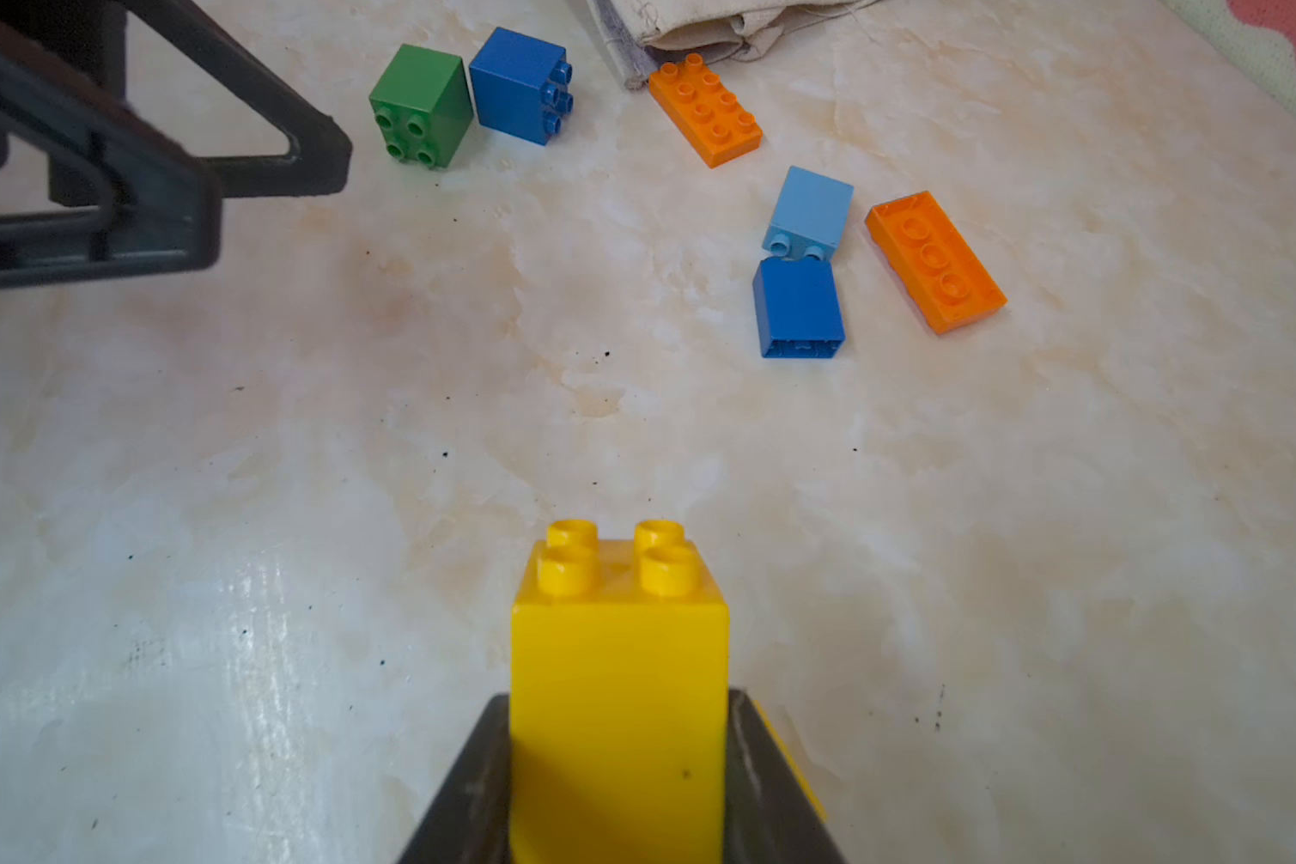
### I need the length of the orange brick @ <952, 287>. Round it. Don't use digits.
seven centimetres

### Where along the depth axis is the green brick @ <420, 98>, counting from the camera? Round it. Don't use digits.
twenty-seven centimetres

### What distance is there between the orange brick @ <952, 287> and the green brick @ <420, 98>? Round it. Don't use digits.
twenty-six centimetres

